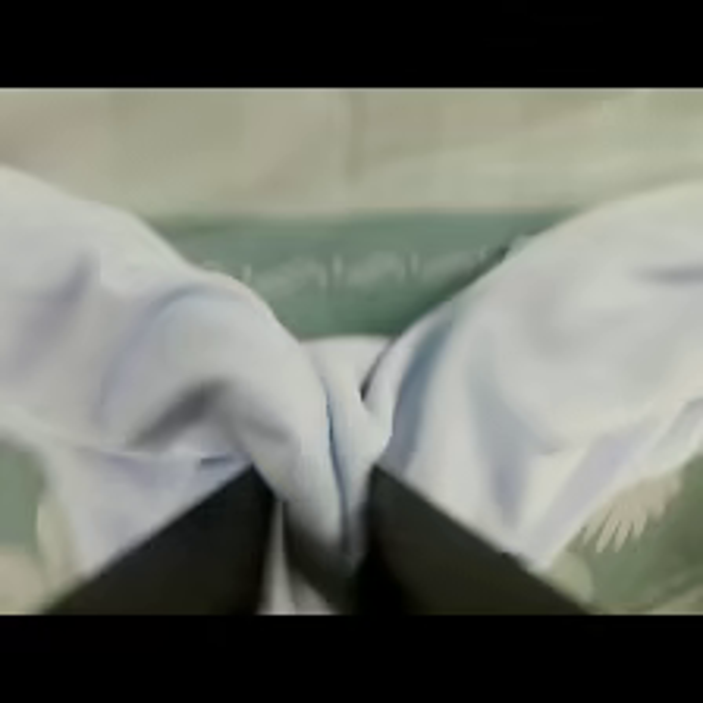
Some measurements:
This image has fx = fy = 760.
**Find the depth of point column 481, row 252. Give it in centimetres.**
29.7 cm

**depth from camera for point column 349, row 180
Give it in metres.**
0.251 m

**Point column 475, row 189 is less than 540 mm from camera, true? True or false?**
True

